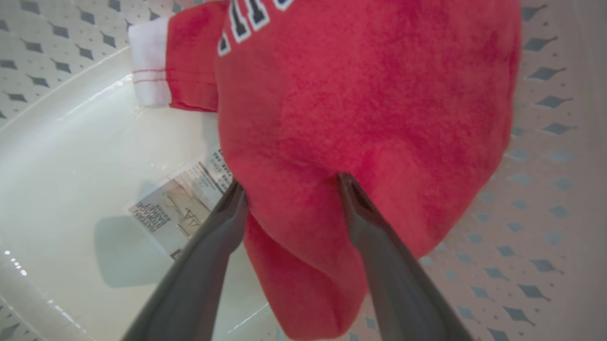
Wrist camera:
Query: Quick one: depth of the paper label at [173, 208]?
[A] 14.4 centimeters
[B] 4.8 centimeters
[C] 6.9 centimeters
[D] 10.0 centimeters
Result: A
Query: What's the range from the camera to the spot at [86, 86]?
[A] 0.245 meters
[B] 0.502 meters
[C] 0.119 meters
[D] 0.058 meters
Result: C
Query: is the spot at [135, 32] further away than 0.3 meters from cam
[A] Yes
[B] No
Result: B
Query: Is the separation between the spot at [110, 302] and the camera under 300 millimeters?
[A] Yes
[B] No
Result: A
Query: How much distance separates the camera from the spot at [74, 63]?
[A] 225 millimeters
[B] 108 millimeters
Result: B
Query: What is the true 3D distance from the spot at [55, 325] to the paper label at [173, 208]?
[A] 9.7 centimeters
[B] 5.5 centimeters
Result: A
